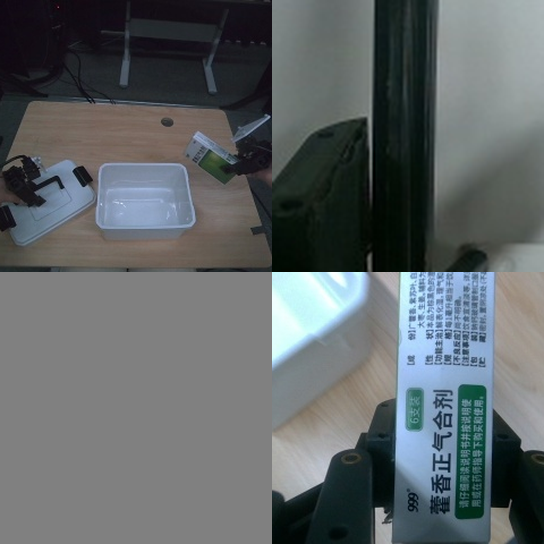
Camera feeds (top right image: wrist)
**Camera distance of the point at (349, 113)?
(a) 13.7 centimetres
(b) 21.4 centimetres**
a

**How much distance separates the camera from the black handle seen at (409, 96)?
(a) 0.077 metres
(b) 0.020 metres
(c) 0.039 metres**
a

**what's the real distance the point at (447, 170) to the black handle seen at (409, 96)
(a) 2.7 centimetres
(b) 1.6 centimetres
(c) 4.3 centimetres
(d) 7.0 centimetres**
d

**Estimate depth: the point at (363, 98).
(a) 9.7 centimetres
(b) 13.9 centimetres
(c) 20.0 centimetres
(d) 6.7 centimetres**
b

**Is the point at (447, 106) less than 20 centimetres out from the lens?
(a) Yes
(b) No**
a

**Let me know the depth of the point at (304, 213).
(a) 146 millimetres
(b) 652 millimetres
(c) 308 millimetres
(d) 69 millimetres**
d

